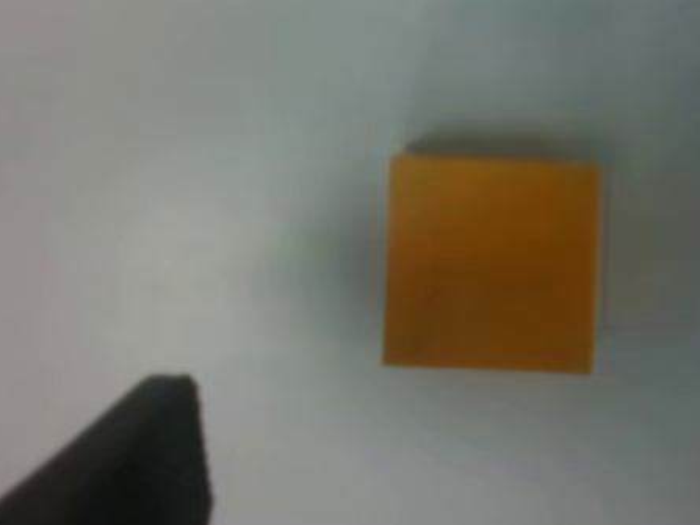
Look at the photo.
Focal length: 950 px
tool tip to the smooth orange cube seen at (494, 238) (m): 0.067
